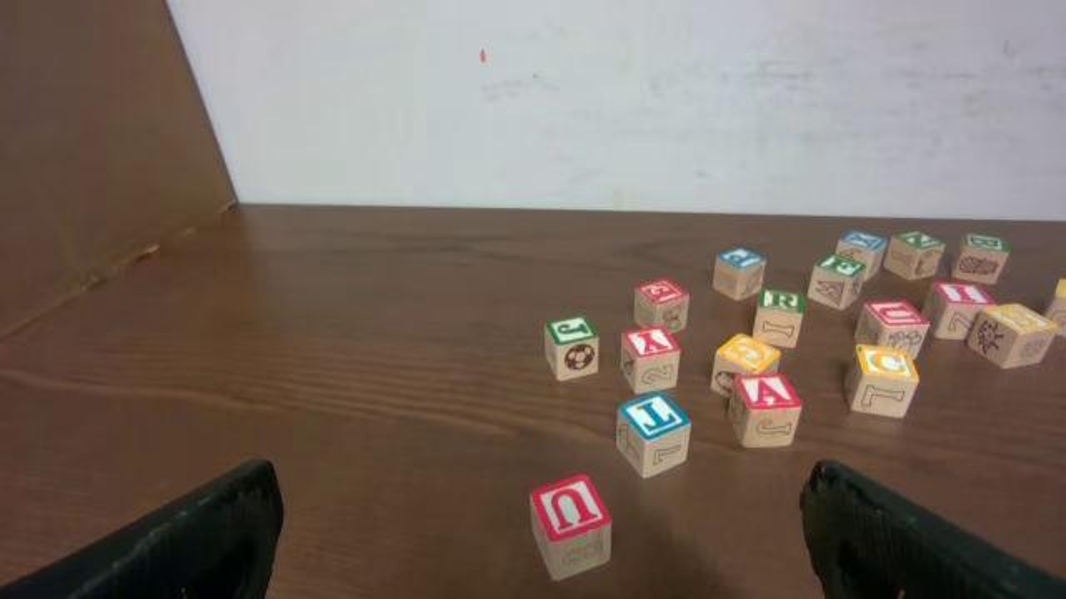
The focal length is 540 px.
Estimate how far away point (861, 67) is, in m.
0.501
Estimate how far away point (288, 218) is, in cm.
65.0
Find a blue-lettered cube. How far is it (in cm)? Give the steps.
Position in the image: (738, 265)
Endpoints: (734, 298), (744, 248)
Size in the image = √((744 − 734)² + (298 − 248)²) = 51 px
Actual size ≈ 4.4 cm
Depth = focal length × actual size / size in the image = 540 × 4.4 / 51 = 46.6 cm
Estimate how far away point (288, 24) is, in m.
0.574
